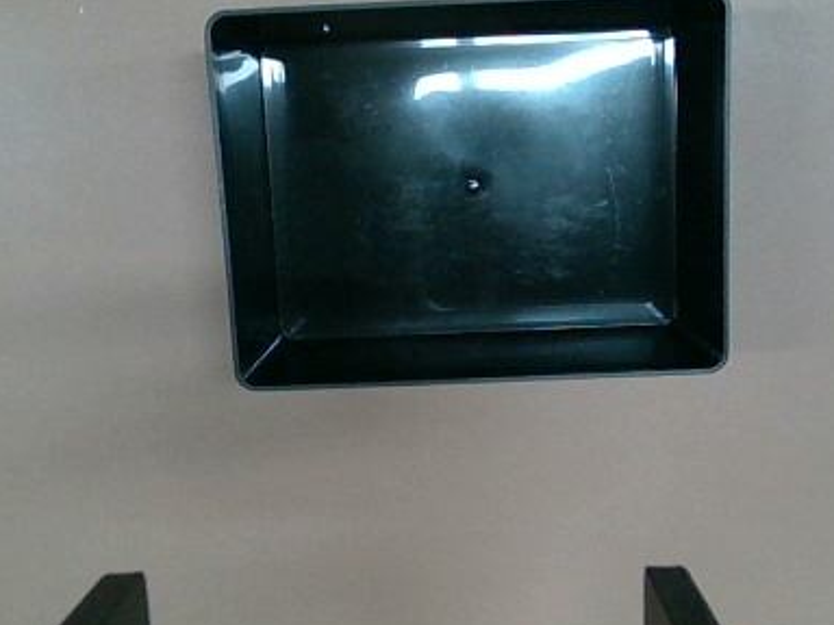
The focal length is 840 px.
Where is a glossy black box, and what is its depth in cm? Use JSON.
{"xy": [474, 187], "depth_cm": 62.9}
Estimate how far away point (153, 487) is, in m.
0.673
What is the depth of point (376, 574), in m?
0.681
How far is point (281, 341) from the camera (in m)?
0.638
